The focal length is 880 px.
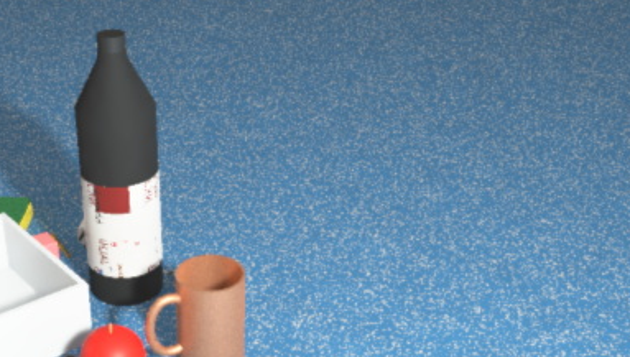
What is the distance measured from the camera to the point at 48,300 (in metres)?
0.88

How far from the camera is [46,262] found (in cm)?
95.8

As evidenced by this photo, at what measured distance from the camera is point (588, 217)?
125.3 cm

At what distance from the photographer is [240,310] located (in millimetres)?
879

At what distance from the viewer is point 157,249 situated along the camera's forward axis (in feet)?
3.29

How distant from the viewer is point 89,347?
2.775 ft

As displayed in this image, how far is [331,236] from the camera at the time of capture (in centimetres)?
117.4

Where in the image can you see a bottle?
(119, 178)

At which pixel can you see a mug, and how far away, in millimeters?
[206,318], 858 millimeters

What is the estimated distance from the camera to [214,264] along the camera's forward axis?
909 millimetres
